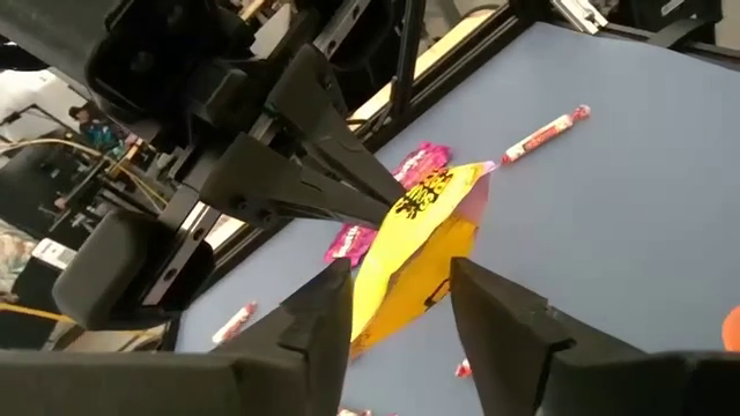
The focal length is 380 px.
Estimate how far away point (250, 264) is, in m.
0.60
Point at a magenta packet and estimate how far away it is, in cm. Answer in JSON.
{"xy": [350, 244], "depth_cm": 45.4}
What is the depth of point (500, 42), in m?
0.51
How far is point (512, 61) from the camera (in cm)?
47.9
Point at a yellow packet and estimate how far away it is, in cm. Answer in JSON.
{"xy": [424, 236], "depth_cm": 10.2}
